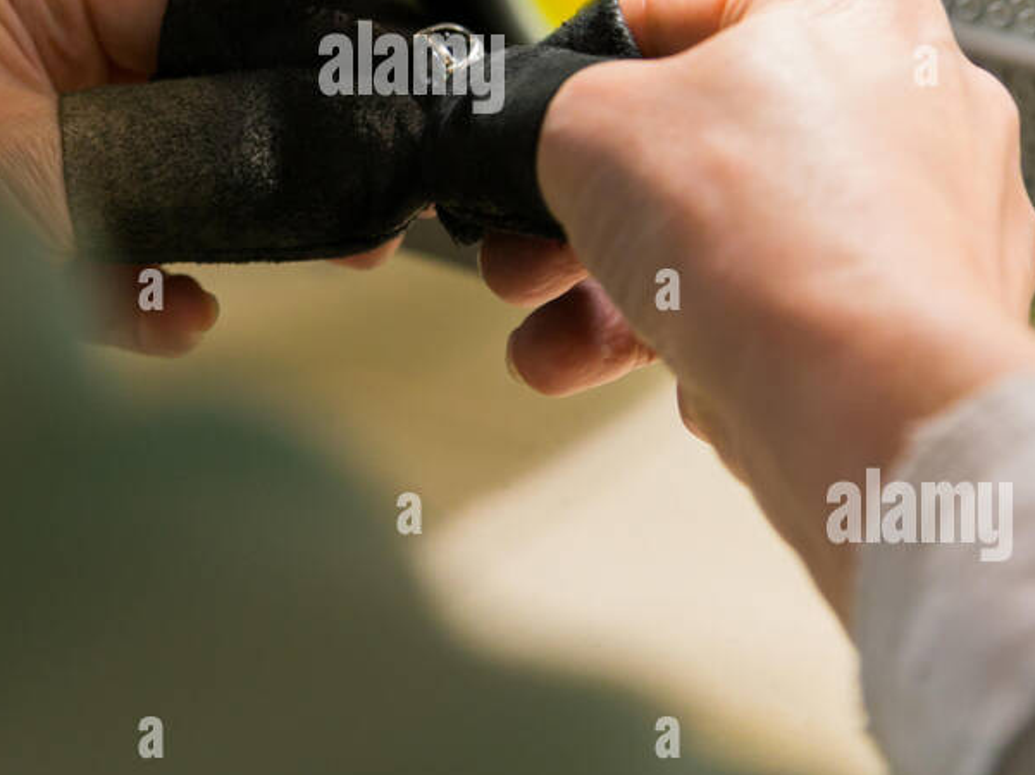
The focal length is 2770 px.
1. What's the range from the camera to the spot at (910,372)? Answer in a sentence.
The spot at (910,372) sits about 495 millimetres away.
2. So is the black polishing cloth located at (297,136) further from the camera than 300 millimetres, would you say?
Yes.
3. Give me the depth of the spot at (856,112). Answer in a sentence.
The spot at (856,112) sits about 557 millimetres away.
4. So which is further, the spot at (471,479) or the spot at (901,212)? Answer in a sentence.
I'd go with the spot at (471,479).
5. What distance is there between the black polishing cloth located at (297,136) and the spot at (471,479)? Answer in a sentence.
That's roughly 137 millimetres.
